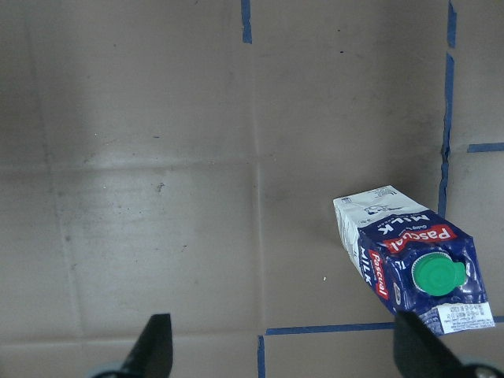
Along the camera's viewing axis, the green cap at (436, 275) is eleven inches out.
